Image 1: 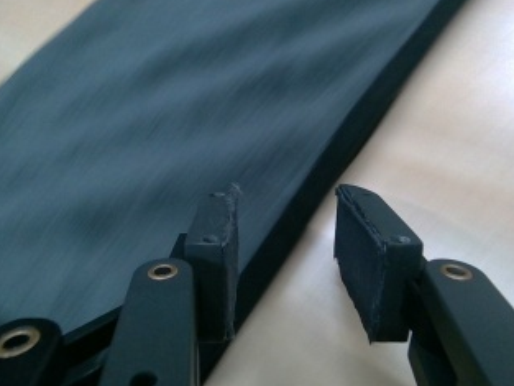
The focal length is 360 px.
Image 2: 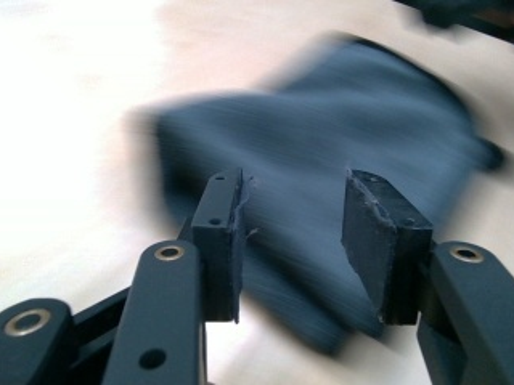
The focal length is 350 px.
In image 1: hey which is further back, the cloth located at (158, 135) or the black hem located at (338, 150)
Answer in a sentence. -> I think the cloth.
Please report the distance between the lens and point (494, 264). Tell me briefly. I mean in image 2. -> Estimated at 6.8cm.
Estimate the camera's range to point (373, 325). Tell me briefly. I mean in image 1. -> Depth: 7.7cm.
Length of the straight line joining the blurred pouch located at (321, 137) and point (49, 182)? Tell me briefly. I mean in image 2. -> About 15.4cm, straight-line.
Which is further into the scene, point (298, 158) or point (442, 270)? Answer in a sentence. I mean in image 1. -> It would be point (298, 158).
